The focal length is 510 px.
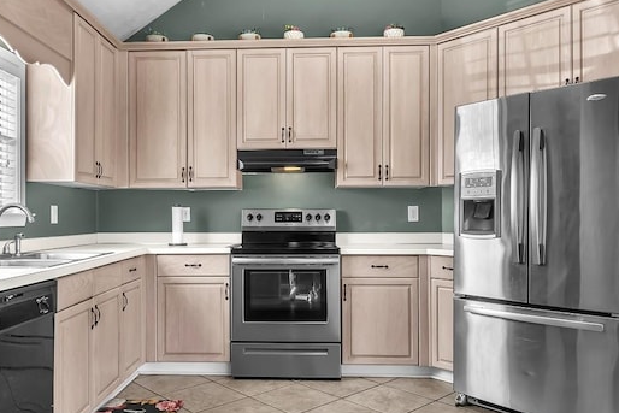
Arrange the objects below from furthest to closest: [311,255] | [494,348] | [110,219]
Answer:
[110,219] > [311,255] > [494,348]

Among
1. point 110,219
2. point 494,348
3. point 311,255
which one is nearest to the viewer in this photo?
point 494,348

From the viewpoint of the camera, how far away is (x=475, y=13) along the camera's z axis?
13.3ft

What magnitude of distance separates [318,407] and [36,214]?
2.16 meters

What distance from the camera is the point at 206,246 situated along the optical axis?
3.82m

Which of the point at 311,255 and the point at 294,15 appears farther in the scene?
the point at 294,15

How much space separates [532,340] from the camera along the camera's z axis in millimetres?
2746

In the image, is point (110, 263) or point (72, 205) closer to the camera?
point (110, 263)

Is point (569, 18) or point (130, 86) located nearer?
point (569, 18)

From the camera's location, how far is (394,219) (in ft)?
13.7

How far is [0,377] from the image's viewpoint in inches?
73.8

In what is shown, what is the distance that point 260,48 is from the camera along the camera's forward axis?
3.87 metres

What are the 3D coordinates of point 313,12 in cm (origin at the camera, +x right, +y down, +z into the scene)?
(3, -161, 430)

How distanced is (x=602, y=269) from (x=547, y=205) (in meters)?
0.40

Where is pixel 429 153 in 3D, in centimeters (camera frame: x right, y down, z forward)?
(88, -39, 381)

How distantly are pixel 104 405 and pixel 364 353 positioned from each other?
1.73 meters

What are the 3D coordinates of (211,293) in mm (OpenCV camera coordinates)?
(-702, 620, 3600)

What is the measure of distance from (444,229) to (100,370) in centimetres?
272

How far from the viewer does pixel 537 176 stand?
107 inches

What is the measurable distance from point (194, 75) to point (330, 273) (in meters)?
1.82

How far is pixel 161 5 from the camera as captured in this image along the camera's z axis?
4.17 meters

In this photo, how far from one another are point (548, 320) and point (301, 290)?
1.56 metres

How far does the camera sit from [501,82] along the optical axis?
340cm
